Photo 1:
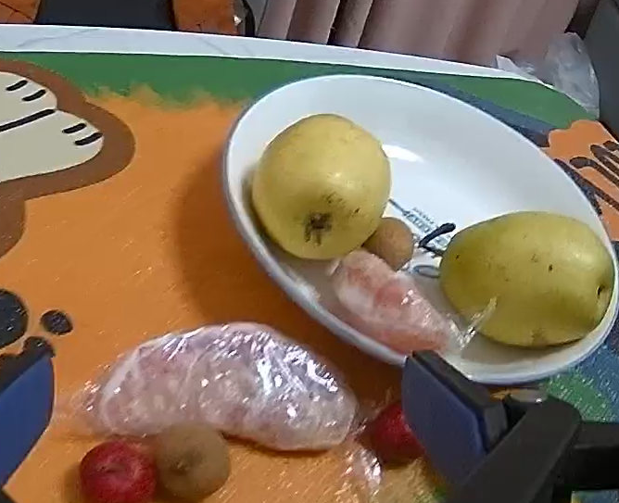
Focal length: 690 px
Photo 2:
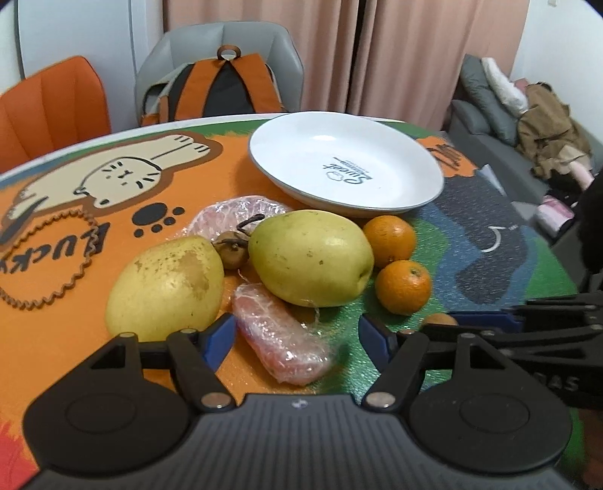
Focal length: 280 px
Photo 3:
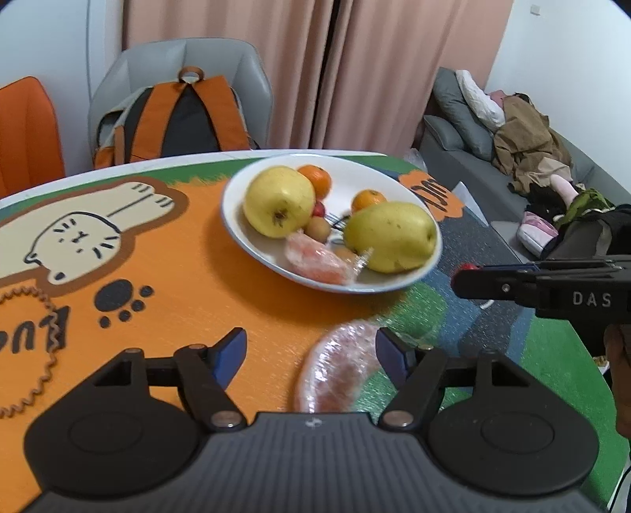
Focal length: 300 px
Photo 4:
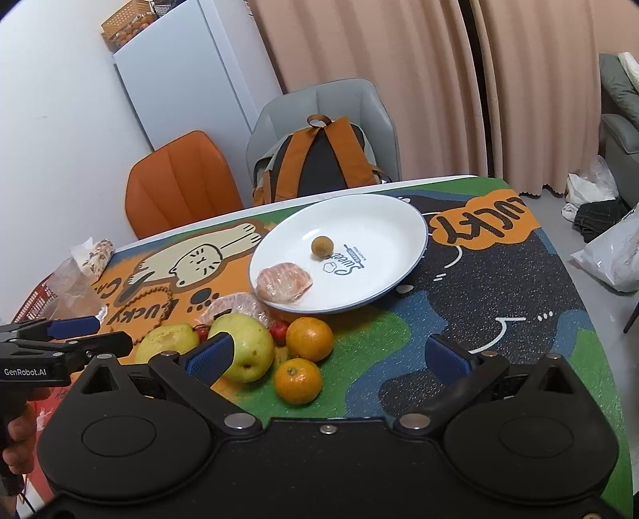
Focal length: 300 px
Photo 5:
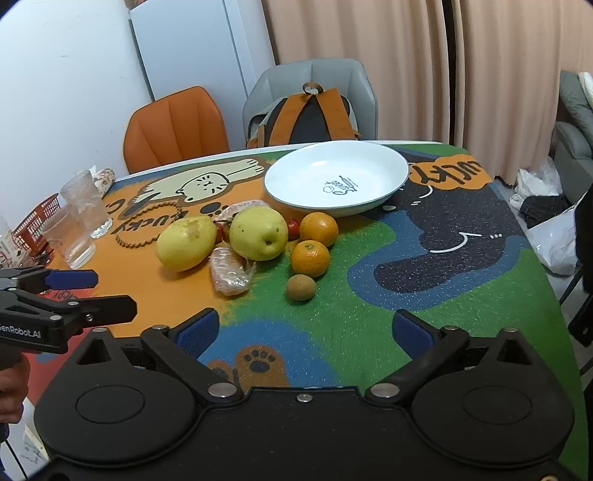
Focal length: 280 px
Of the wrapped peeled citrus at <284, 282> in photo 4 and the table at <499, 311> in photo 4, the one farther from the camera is the wrapped peeled citrus.
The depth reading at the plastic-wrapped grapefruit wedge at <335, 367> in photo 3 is 7.1 in.
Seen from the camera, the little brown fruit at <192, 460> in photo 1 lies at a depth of 8.7 in.
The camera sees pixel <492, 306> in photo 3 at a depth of 10.4 in.
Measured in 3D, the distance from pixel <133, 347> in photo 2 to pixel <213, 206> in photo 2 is 6.3 in.
